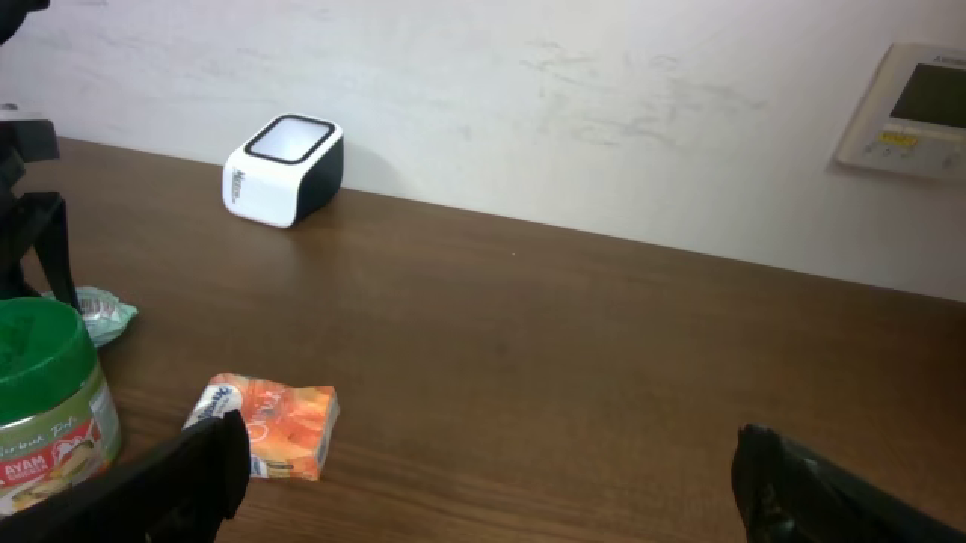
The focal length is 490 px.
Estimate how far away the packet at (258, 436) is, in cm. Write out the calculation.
Physical size ≈ 5.3 cm
Endpoints: (253, 476), (267, 380)
Size in pixels = √((267 − 253)² + (476 − 380)²) = 97 px
Distance from the camera = focal length × physical size / size in pixels = 490 × 5.3 / 97 = 26.8 cm
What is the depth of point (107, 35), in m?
0.586
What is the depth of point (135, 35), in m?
0.582
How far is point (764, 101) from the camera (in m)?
0.531
